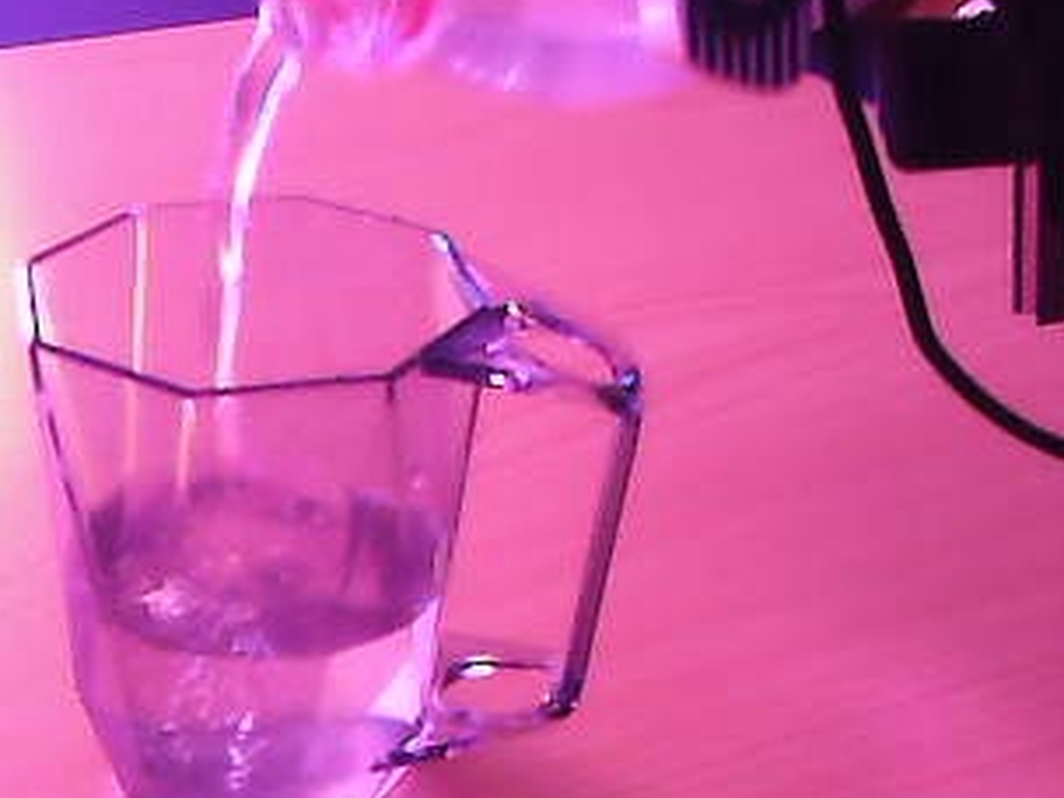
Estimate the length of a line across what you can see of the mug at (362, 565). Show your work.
True size ≈ 11.5 cm
Edge pixels: (311, 201), (393, 787)
Size in pixels = √((393 − 311)² + (787 − 201)²) = 592 px
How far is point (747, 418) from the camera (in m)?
0.455
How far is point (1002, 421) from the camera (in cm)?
44.1
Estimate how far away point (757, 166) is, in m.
0.627
